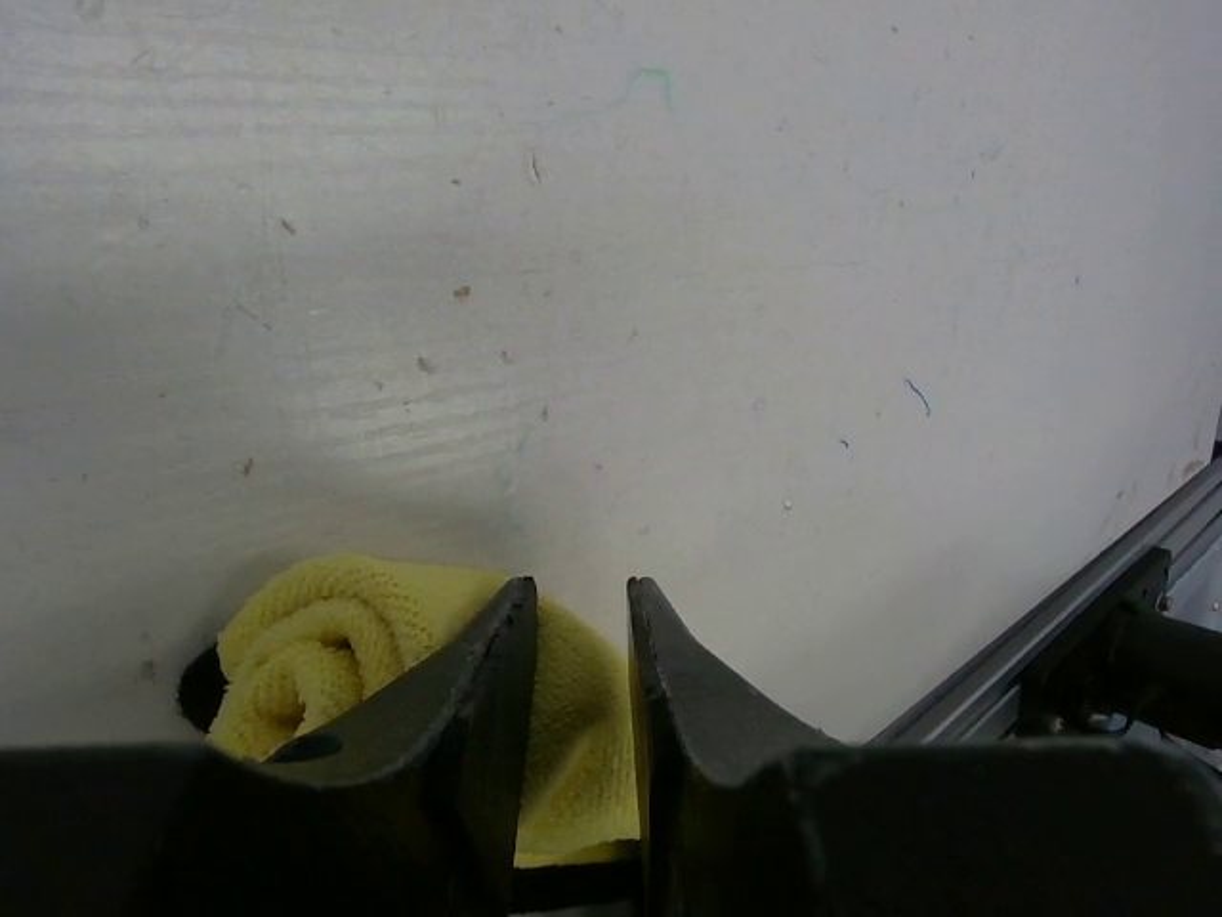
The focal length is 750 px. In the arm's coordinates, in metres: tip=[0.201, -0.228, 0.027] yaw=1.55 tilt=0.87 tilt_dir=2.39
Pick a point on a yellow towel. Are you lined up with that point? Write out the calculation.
Yellow towel: at (337, 625)
Where the gripper would land if it went straight down: (526, 557)
Offset right in the picture: about -0.047 m
Offset up in the picture: about 0.006 m, after correcting for the viewing angle (in raw pixels, the point is below the landing spot)
Picture right, in the arm's axes = (cos(yaw), sin(yaw)) = (cos(1.55), sin(1.55)) = (0.021, 1.000)
Picture up, in the arm's axes = (-sin(yaw), cos(yaw)) = (-1.000, 0.021)
Move = offset right * picture right + offset up * picture up = -0.047 * (0.021, 1.000) + 0.006 * (-1.000, 0.021) = (-0.007, -0.047) m
Goal = tip + move = (0.201, -0.228) + (-0.007, -0.047) = (0.194, -0.275) m
Length of the move = sqrt((-0.007)^2 + (-0.047)^2) = 0.048 m
Lined up (within 0.02 m)? 0.048 >= 0.02, so no
